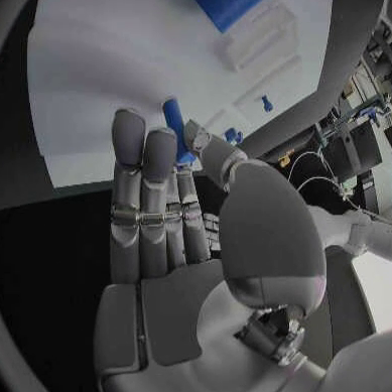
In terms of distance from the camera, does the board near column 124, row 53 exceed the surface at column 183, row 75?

nope

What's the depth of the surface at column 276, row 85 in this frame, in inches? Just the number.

6.0

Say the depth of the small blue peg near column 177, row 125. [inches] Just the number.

4.6

